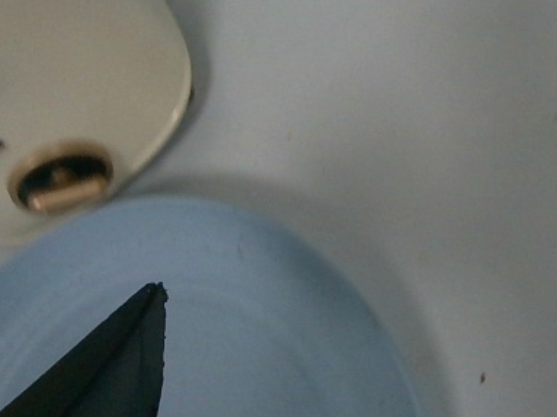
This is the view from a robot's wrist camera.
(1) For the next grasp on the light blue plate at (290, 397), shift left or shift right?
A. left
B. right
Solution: A
